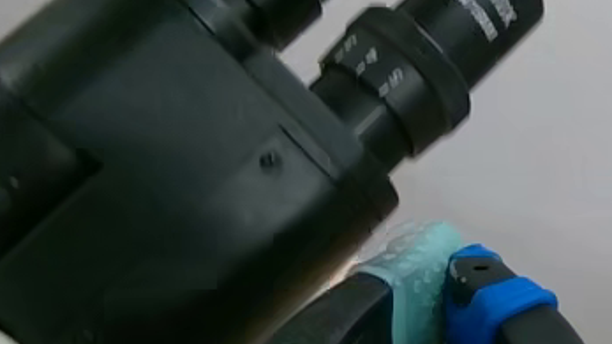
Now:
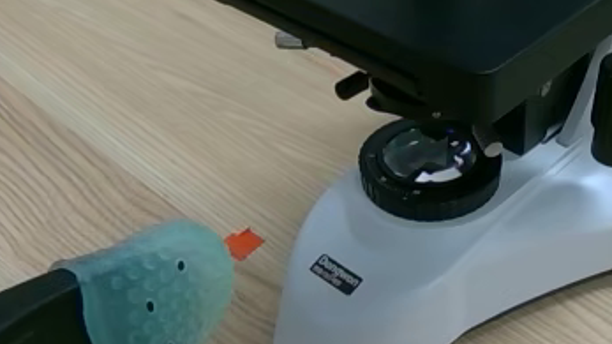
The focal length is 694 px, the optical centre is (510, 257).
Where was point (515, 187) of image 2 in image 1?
out of view
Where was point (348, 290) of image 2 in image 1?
out of view
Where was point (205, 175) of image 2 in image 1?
out of view
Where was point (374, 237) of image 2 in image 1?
out of view
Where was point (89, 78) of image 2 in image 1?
out of view
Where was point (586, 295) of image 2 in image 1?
out of view
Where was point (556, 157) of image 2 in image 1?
out of view
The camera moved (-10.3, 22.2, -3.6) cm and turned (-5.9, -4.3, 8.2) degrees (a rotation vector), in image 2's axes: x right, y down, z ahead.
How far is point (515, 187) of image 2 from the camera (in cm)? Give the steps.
Match in image 1: out of view, so can't triangulate
Estimated depth ≈ 32.3 cm
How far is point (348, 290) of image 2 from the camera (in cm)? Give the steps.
Match in image 1: out of view, so can't triangulate
Estimated depth ≈ 29.2 cm
